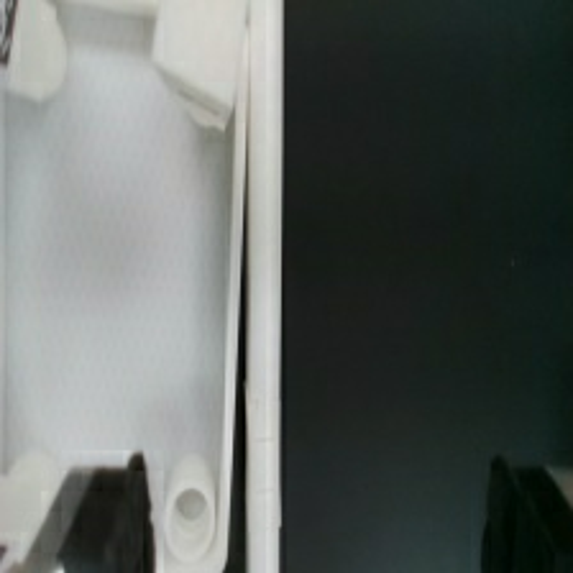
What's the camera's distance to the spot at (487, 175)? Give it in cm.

32.0 cm from the camera.

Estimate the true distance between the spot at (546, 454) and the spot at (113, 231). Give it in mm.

It comes to 368 mm.

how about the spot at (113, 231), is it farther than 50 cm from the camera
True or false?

False

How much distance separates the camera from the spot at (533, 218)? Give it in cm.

Roughly 33.2 cm.

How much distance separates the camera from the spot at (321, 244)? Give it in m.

Around 0.298 m.

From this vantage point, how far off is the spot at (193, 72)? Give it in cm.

It's about 15.0 cm away.

